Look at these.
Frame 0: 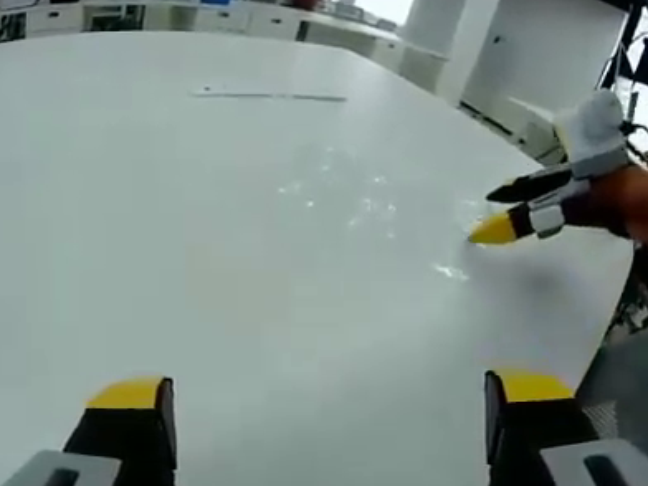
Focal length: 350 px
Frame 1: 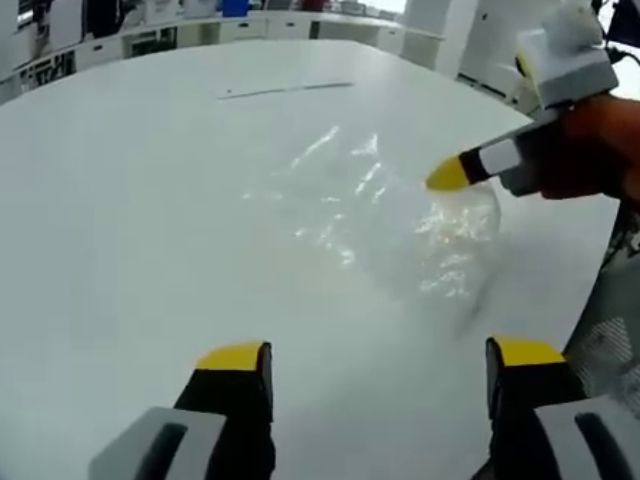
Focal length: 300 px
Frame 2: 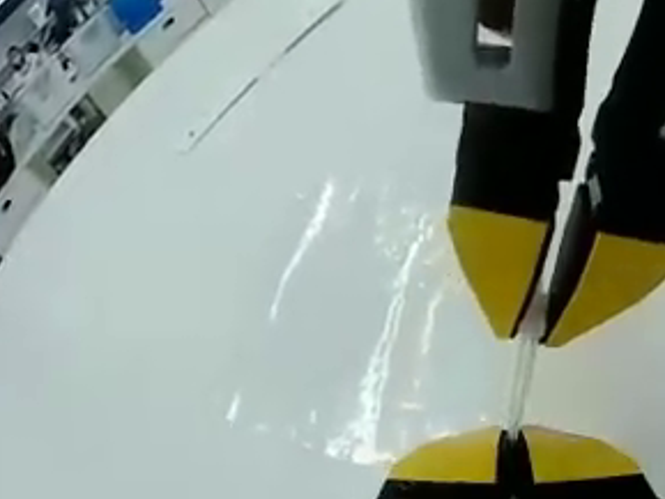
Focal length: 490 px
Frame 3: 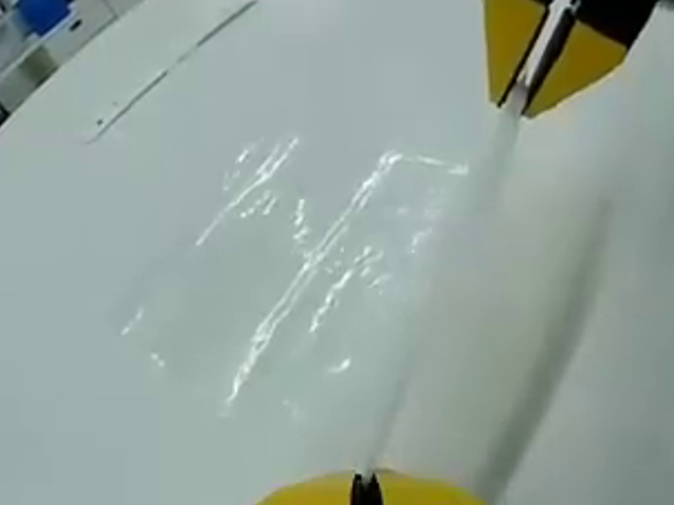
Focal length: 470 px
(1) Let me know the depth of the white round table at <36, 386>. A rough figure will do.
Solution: 26 cm
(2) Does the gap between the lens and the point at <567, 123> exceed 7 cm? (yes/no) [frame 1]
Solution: Yes
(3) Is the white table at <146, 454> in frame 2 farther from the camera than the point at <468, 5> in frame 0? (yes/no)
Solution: No
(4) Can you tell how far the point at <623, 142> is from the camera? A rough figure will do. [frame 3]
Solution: 22 cm
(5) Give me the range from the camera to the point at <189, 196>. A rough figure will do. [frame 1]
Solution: 28 cm
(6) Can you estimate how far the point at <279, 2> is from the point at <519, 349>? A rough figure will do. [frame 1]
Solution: 450 cm
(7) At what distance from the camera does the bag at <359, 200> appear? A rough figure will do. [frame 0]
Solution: 35 cm
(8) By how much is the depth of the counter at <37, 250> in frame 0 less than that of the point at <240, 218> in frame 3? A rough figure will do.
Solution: 9 cm
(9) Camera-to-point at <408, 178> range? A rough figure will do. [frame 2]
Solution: 30 cm
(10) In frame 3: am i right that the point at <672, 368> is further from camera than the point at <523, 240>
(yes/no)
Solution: No
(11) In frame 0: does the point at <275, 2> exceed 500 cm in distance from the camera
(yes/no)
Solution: No
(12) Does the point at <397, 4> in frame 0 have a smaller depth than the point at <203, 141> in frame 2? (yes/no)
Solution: No
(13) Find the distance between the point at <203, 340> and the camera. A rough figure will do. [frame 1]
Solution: 18 cm
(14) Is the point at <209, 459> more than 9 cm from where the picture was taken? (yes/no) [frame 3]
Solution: Yes
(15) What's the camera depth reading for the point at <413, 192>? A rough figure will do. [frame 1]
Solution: 32 cm
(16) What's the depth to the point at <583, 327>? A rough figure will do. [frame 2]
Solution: 11 cm
